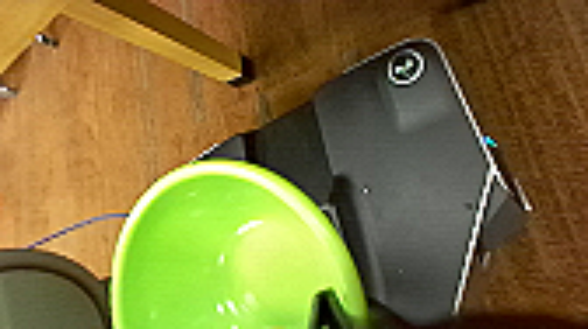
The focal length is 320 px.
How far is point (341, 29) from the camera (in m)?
0.863
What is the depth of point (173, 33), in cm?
76.8
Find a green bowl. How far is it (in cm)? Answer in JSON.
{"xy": [232, 250], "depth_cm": 16.3}
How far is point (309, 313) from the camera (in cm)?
14.8
